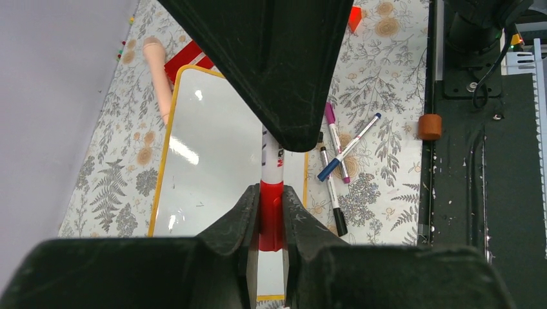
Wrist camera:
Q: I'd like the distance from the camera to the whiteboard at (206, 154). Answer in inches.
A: Around 14.2in
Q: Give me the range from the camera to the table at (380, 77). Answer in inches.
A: Around 18.0in
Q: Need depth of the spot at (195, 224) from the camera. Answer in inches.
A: Around 13.3in
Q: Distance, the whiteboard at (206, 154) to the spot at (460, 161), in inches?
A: Around 13.7in
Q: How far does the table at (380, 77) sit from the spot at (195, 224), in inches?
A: Around 14.4in
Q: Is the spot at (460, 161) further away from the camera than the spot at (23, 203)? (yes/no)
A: No
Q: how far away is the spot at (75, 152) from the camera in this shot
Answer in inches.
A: Around 25.4in
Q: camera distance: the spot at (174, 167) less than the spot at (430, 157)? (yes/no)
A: Yes
